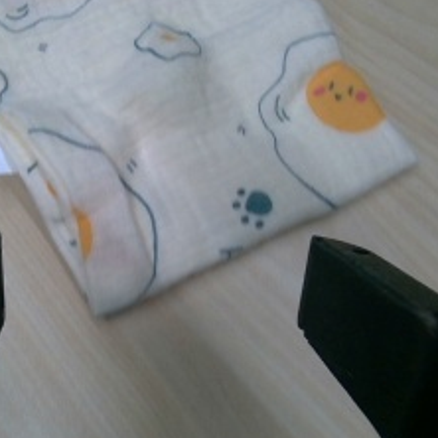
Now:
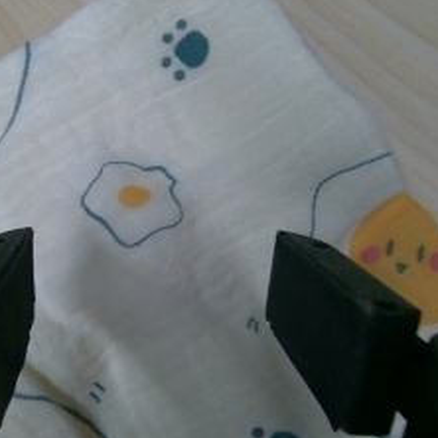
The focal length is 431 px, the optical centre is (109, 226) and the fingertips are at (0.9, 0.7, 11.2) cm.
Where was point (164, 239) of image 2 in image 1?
[189, 62]
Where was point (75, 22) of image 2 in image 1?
out of view
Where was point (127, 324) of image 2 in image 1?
[158, 115]
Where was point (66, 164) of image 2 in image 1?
[125, 24]
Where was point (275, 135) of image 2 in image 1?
[261, 18]
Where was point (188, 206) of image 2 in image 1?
[204, 50]
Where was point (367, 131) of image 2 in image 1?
[319, 17]
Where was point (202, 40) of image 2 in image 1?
out of view
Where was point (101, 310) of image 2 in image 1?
[142, 105]
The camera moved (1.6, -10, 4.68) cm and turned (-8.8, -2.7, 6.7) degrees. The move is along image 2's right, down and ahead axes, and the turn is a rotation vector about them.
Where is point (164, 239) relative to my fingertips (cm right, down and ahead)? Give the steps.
In image 1: (189, 62)
Lens distortion: small
Corrected for the turn = (189, 62) rotated by (8.8, 2.7, -6.7) degrees = (192, -32)
Shift in y = -32 - 239 = -271 px
Pixels from centre = -32 - 226 = -258 px
Depth = (focal length × move down - pixels from centre × move ahead) / shift = (431 × (-10) - (-258) × 4.68) / (-271) = (-4310 - (-1207.44)) / (-271) = -3102.56 / (-271) = 11.4 cm
Right of the camera = (x - centre x) × depth / focal length = (164 - 109) × 11.4 / 431 = 1.5 cm
Down from the camera = (y - centre y) × depth / focal length = (239 - 226) × 11.4 / 431 = 0.3 cm
From the fingertips = (right, down, depth) - fingertips = (1.5, 0.3, 11.4) - (0.9, 0.7, 11.2) = (0.6, -0.4, 0.2) cm
Between the fingers? yes
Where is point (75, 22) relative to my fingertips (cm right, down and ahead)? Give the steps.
In image 1: out of view, so can't triangulate
Depth by eye ≈ 12.9 cm
Right of the camera = (x - centre x) × depth / focal length = (75 - 109) × 12.9 / 431 = -1.0 cm
Down from the camera = (y - centre y) × depth / focal length = (22 - 226) × 12.9 / 431 = -6.1 cm
From the fingertips = (right, down, depth) - fingertips = (-1.0, -6.1, 12.9) - (0.9, 0.7, 11.2) = (-1.9, -6.8, 1.7) cm
Between the fingers? no
